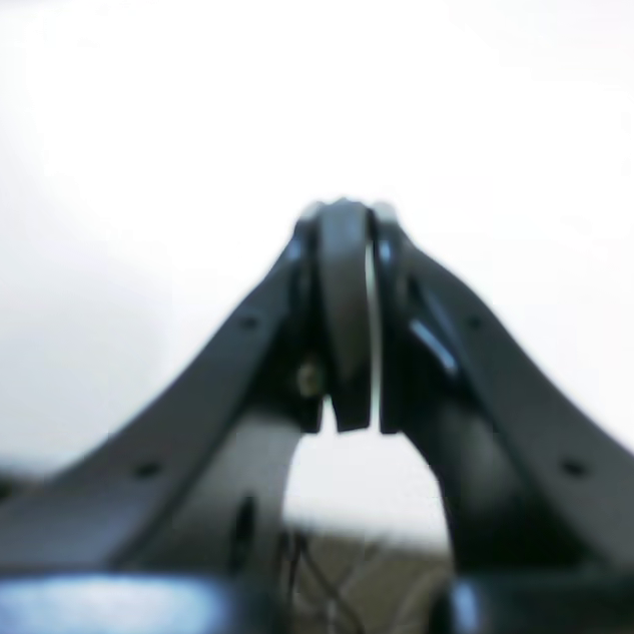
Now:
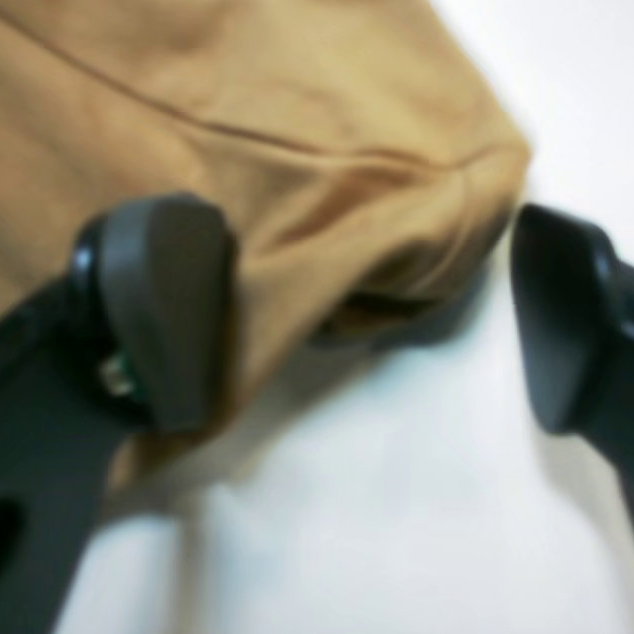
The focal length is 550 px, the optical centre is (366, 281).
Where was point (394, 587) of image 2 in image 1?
[249, 56]
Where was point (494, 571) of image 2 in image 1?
[298, 44]
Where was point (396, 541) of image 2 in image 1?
[248, 40]
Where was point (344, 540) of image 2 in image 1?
[221, 43]
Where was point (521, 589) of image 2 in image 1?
[313, 49]
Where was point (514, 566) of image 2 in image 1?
[308, 41]
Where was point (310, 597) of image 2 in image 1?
[208, 67]
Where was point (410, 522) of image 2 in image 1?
[254, 32]
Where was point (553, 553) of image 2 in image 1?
[327, 34]
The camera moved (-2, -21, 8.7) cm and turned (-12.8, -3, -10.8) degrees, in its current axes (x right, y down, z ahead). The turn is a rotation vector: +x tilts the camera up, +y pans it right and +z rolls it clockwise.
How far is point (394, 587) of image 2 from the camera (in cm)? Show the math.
Match in image 1: (249, 56)
Lens distortion: small
With the camera's turn undone = (249, 56) rotated by (12.8, 3, 10.8) degrees = (327, -120)
Shift in y = -120 - 587 = -707 px
Pixels from centre = -120 - 281 = -401 px
Depth = (focal length × move down - pixels from centre × move ahead) / shift = (550 × (-21) - (-401) × 8.7) / (-707) = (-11550 - (-3488.7)) / (-707) = -8061.3 / (-707) = 11.4 cm
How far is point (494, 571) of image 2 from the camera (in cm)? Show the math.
Match in image 1: (298, 44)
Lens distortion: small
With the camera's turn undone = (298, 44) rotated by (12.8, 3, 10.8) degrees = (384, -126)
Shift in y = -126 - 571 = -697 px
Pixels from centre = -126 - 281 = -407 px
Depth = (focal length × move down - pixels from centre × move ahead) / shift = (550 × (-21) - (-407) × 8.7) / (-697) = (-11550 - (-3540.9)) / (-697) = -8009.1 / (-697) = 11.5 cm
